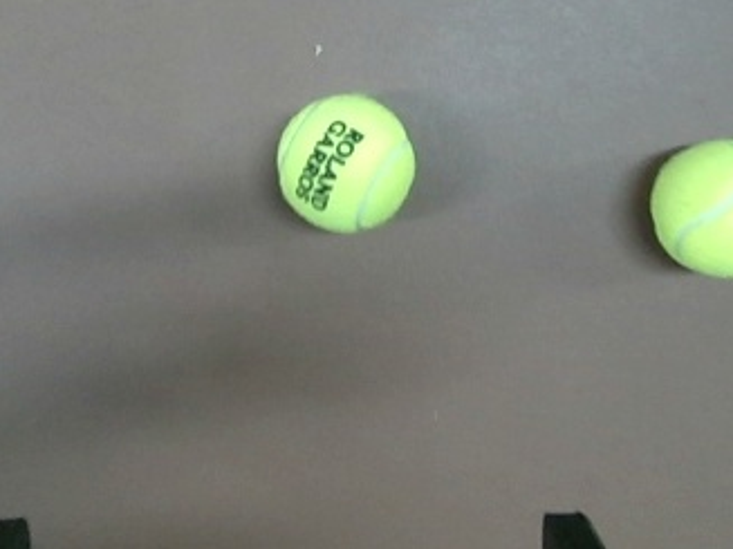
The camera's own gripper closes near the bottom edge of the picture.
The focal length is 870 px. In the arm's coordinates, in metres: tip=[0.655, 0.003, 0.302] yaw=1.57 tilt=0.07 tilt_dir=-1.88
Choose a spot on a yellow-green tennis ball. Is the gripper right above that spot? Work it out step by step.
Yellow-green tennis ball: pixel (722, 200)
Going straight down, the gripper lands at: (361, 272)
Error right in the image ~ 0.172 m
Error up in the image ~ 0.042 m
Image right, in the arm's axes = (cos(yaw), sin(yaw)) = (cos(1.57), sin(1.57)) = (0.001, 1.000)
Image up, in the arm's axes = (-sin(yaw), cos(yaw)) = (-1.000, 0.001)
Move = error right * image right + error up * image up = 0.172 * (0.001, 1.000) + 0.042 * (-1.000, 0.001) = (-0.042, 0.172) m
Target = tip + move = (0.655, 0.003) + (-0.042, 0.172) = (0.613, 0.175) m
Length of the move = sqrt((-0.042)**2 + 0.172**2) = 0.177 m
Lined up (within 0.02 m)? 0.177 >= 0.02, so no
